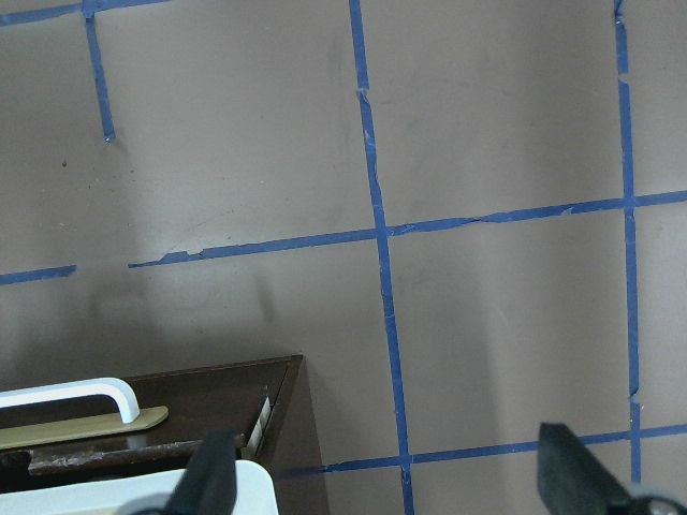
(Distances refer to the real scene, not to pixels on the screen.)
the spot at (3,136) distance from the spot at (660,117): 61.9 cm
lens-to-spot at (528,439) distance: 51.3 cm
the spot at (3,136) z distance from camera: 47.3 cm
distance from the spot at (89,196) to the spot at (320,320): 25.3 cm
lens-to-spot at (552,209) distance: 47.7 cm
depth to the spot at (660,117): 46.2 cm
